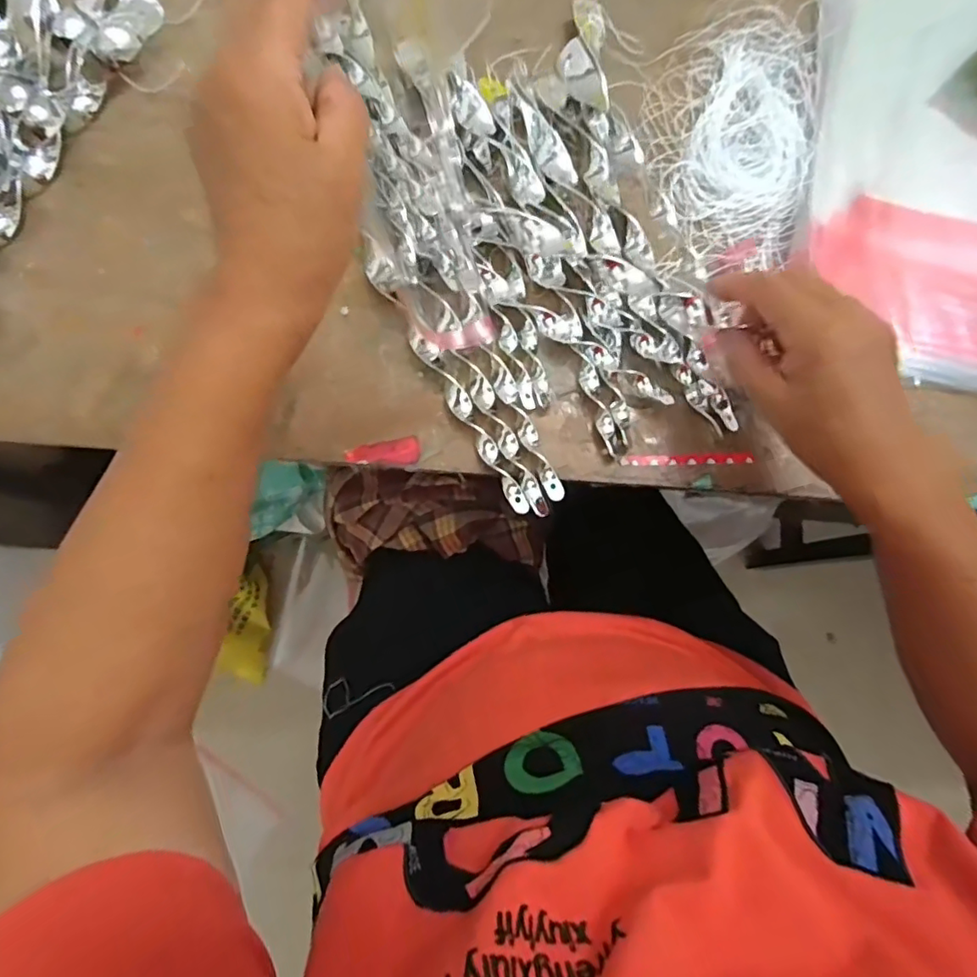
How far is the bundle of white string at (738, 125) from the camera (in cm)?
43.1
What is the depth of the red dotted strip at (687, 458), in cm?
38.4
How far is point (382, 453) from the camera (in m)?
0.383
